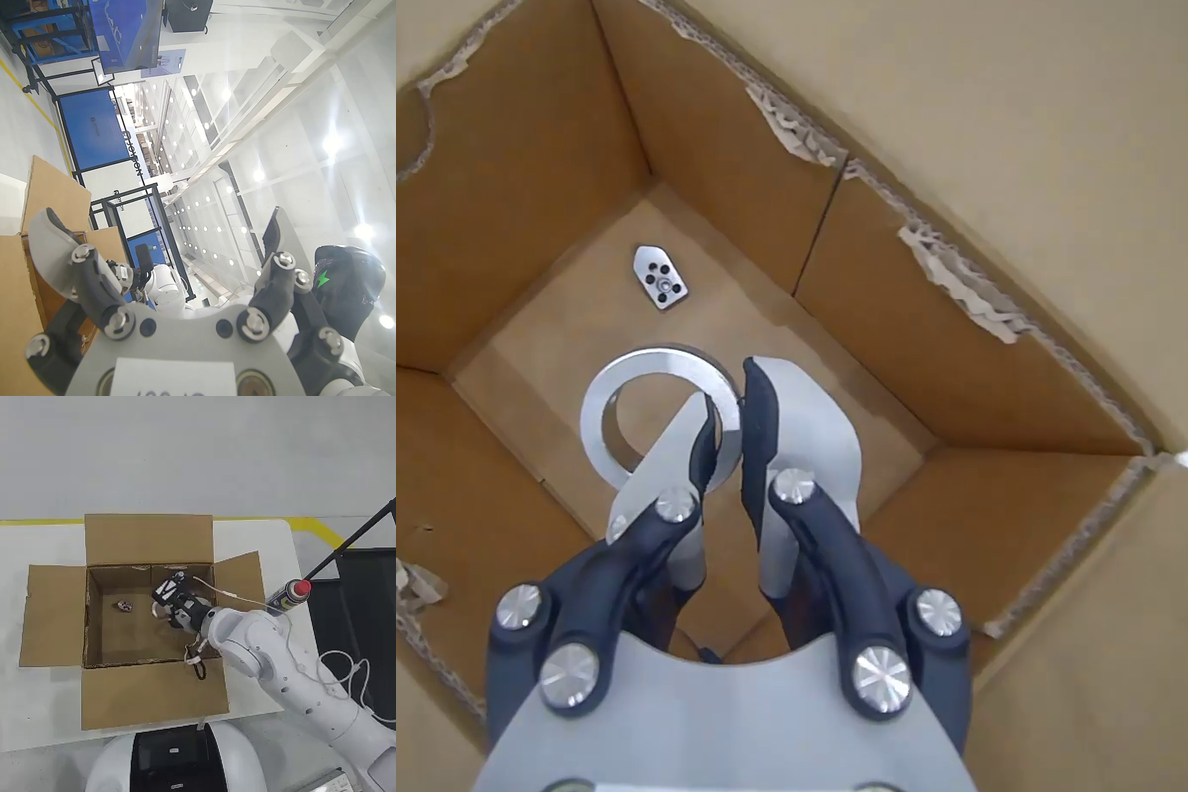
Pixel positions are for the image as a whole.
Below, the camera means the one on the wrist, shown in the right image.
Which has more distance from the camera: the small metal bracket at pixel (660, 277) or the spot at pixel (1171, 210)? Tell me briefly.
The small metal bracket at pixel (660, 277) is farther.
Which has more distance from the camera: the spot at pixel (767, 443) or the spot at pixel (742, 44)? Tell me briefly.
The spot at pixel (742, 44) is farther.
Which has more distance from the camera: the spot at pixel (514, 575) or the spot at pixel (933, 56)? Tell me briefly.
The spot at pixel (514, 575) is farther.
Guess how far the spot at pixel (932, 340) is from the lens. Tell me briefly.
It's 20.2 centimetres away.
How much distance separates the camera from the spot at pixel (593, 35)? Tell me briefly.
It's about 17.8 centimetres away.
